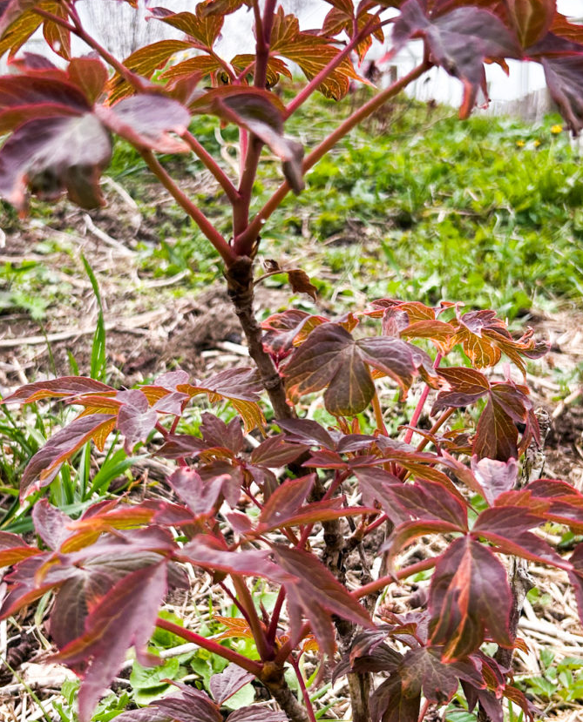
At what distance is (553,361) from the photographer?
8.76 feet

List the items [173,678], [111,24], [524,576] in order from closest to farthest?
[524,576], [173,678], [111,24]

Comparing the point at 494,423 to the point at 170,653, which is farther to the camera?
the point at 170,653

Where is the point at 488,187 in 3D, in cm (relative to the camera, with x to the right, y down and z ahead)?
(106, -94, 403)

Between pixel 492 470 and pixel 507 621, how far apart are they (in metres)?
0.21

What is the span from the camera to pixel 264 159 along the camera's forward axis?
14.3 ft

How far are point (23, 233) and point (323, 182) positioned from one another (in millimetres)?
1705

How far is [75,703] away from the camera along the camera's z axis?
1.37 meters

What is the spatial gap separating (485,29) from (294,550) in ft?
1.42

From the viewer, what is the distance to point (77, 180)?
0.43 m

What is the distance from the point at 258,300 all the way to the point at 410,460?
2.17 m

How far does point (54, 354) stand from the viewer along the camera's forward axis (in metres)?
2.47

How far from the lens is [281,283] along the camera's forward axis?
308 centimetres

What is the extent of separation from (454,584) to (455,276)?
2569 mm

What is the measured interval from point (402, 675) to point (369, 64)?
0.69m

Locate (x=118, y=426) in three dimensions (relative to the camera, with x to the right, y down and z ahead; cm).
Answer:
(-17, 6, 71)

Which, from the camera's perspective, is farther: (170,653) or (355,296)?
(355,296)

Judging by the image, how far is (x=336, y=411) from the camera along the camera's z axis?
27.6 inches

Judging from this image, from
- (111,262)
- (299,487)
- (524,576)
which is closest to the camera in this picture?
(299,487)

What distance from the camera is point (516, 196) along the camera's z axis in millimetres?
3904

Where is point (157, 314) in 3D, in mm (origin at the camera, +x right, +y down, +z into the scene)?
(-508, -175, 2774)

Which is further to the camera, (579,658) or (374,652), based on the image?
(579,658)

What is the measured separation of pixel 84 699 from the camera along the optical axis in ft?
1.54
